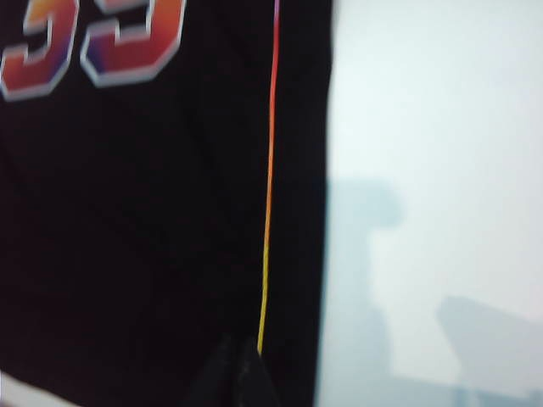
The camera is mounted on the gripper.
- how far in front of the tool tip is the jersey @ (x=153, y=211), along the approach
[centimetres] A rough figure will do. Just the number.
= 14
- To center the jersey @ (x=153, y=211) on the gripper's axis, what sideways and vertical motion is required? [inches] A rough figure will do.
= 3 to the left and 2 down
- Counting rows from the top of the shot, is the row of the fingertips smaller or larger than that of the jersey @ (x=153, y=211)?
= larger
